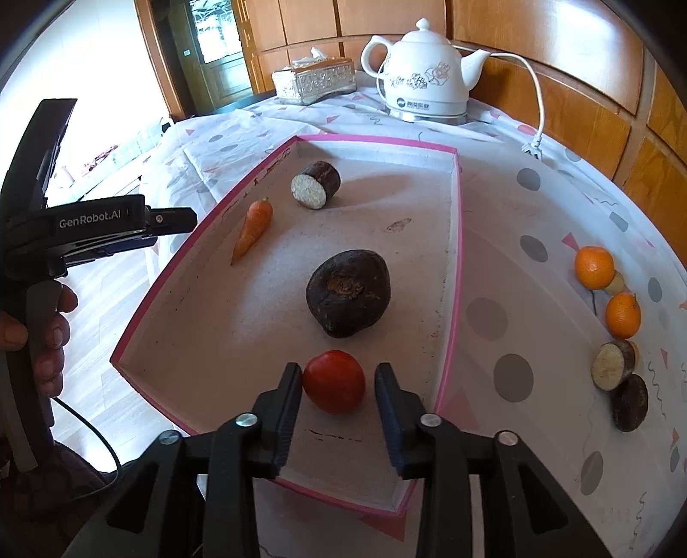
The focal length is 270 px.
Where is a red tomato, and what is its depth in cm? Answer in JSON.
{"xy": [335, 381], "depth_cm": 10.9}
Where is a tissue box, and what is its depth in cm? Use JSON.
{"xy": [316, 80], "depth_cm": 43.3}
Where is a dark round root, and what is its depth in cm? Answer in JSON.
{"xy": [349, 293], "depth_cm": 13.4}
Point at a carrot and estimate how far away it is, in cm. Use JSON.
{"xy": [253, 230], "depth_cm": 19.6}
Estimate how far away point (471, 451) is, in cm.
6.2
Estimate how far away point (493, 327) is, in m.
0.144
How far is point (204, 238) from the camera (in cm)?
19.0
